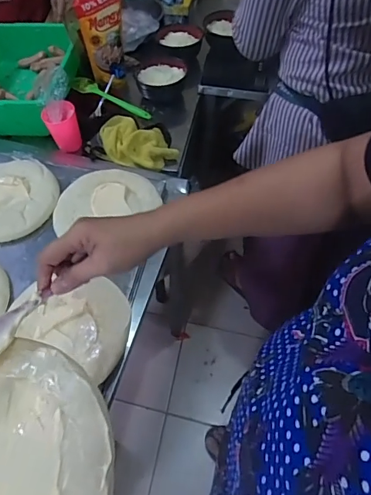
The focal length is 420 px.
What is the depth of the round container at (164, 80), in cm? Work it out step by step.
Edge pixels: (134, 77), (186, 77)
Physical size ~ 14.2 cm
Size in the image = 186 - 134 = 52 px
Distance from the camera = focal length * physical size / size in the image = 420 * 14.2 / 52 = 114.7 cm
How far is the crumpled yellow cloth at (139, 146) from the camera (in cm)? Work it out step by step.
Edge pixels: (99, 132), (179, 158)
Physical size ~ 19.6 cm
Size in the image = sqrt((179 - 99)**2 + (158 - 132)**2) = 84 px
Distance from the camera = focal length * physical size / size in the image = 420 * 19.6 / 84 = 98.0 cm
